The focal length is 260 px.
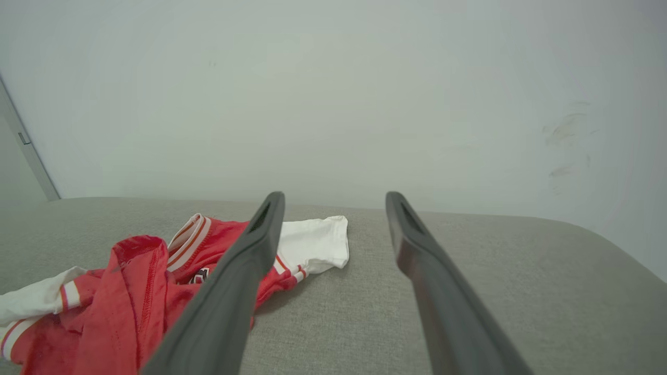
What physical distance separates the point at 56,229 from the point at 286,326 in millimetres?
445

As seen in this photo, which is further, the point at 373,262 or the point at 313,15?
the point at 313,15

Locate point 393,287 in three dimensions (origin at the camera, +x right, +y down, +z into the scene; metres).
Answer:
(0.065, 0.109, 0.269)

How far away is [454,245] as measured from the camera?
34.0cm

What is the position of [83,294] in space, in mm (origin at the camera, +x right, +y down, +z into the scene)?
(-218, 96, 211)

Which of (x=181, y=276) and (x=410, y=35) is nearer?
(x=181, y=276)

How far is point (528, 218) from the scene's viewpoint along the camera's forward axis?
1.403 feet

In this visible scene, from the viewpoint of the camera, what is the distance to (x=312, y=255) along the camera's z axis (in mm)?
306

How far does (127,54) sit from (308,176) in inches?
19.46

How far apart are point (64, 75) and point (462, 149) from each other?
0.97 m

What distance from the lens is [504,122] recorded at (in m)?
0.51

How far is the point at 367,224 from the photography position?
395mm

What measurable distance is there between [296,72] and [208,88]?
0.683 ft

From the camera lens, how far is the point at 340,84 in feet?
1.71

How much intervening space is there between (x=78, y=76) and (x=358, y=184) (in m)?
0.74

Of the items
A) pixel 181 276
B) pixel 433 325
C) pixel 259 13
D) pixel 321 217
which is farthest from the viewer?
pixel 259 13

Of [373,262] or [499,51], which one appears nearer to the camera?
[373,262]

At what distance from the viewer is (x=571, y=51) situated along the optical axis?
0.44 m

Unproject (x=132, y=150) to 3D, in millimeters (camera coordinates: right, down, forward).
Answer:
(-529, -94, 656)

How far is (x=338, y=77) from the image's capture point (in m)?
0.52

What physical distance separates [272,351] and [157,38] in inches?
25.50

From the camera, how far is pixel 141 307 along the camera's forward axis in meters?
0.19

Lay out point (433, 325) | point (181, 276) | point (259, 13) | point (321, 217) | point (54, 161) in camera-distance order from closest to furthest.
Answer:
point (433, 325) < point (181, 276) < point (321, 217) < point (259, 13) < point (54, 161)
